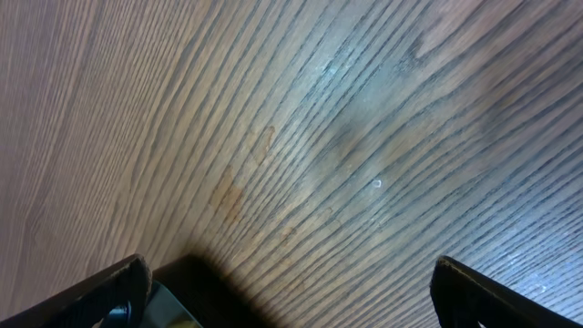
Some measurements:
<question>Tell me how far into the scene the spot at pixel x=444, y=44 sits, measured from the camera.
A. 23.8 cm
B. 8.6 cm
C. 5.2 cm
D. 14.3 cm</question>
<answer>D</answer>
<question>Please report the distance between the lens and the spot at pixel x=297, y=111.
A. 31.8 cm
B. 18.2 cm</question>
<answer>B</answer>
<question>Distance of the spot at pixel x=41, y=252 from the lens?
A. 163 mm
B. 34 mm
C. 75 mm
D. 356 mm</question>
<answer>D</answer>
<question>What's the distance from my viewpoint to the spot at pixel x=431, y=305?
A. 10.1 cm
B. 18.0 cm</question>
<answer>B</answer>
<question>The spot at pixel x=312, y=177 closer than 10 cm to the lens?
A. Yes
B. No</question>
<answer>B</answer>
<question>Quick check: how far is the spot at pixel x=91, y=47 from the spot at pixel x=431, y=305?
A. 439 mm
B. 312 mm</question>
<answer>B</answer>
